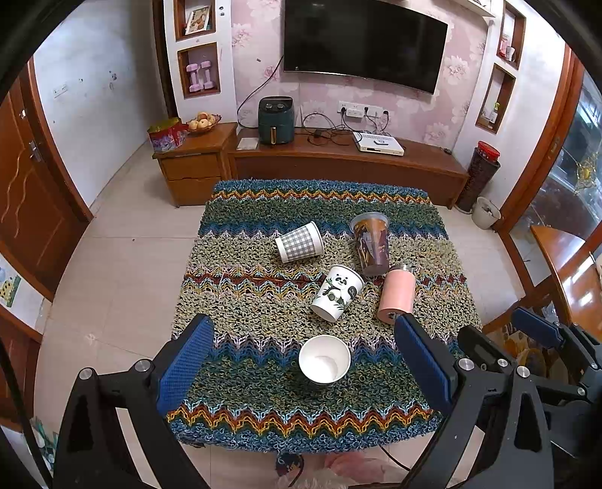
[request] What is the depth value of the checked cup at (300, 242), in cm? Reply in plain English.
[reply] Its depth is about 44.6 centimetres.
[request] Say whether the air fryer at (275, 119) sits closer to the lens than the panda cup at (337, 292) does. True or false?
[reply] False
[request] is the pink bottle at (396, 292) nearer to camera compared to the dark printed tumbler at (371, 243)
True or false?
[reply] True
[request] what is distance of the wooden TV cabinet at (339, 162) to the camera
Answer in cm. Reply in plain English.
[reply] Estimated at 139.7 centimetres.
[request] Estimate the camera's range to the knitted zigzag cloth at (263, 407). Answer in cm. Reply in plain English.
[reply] That's 30.7 centimetres.
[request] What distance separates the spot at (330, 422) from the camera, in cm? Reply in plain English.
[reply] Depth: 29.3 centimetres.
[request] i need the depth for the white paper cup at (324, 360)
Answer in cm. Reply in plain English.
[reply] Close to 30.7 centimetres.
